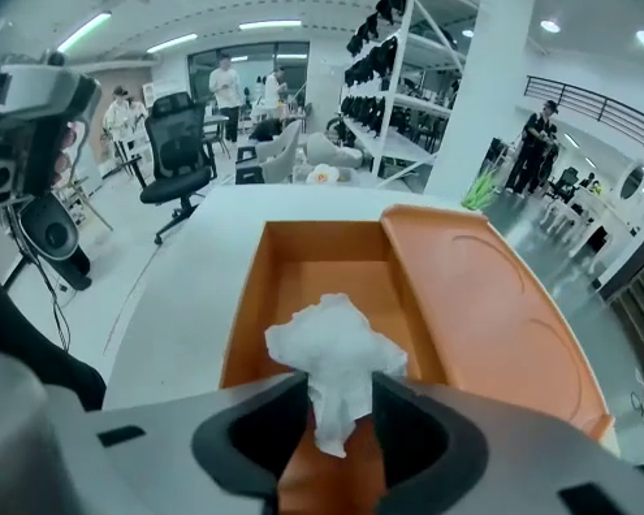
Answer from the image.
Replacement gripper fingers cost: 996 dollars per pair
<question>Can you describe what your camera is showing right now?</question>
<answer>Your gripper is at a crumpled white tissue-like item over an open orange box on a white table, with chairs, shelves and several people in the bright room behind.</answer>
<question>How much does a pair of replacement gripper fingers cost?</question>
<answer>996 dollars</answer>
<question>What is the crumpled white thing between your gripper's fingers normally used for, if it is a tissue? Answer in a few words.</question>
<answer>Wiping or cleaning</answer>
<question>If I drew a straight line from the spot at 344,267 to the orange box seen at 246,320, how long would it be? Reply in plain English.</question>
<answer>The real-world distance between the spot at 344,267 and the orange box seen at 246,320 is approximately 11.8 centimetres.</answer>
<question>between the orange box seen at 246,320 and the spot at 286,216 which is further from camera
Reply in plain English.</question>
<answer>Given the orange box seen at 246,320 and the spot at 286,216, the farther one from the lens is the spot at 286,216.</answer>
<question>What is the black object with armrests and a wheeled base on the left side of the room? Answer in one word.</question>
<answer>Chair</answer>
